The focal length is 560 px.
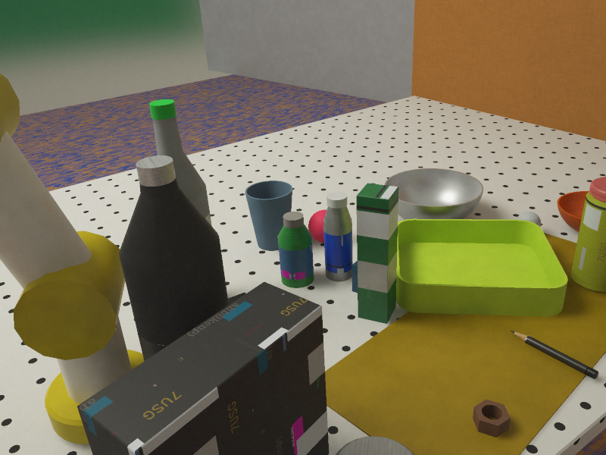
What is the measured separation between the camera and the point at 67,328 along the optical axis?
538 mm

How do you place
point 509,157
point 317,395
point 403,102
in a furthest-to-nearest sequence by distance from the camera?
point 403,102, point 509,157, point 317,395

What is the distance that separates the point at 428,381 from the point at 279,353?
30.8cm

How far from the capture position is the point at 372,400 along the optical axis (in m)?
0.63

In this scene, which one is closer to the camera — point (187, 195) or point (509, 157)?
point (187, 195)

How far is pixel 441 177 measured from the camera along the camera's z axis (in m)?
1.06

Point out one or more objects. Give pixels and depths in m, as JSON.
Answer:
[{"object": "bottle", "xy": [295, 252], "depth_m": 0.815}, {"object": "cup", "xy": [268, 210], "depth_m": 0.904}, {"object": "pen", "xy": [558, 356], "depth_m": 0.664}, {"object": "box", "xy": [376, 251], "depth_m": 0.709}]

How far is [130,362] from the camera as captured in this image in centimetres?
65.9

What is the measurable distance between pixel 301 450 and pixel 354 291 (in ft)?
1.25

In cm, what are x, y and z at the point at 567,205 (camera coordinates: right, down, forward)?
(46.7, -3.9, 98.3)

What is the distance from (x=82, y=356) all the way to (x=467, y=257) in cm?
58.9

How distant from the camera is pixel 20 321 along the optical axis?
1.723 feet

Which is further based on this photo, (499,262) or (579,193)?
(579,193)

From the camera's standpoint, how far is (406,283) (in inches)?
29.77

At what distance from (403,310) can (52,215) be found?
471mm

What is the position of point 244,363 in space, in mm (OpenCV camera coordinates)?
(-40, 92, 376)

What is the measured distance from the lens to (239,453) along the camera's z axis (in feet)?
1.30

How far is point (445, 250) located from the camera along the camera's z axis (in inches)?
35.76
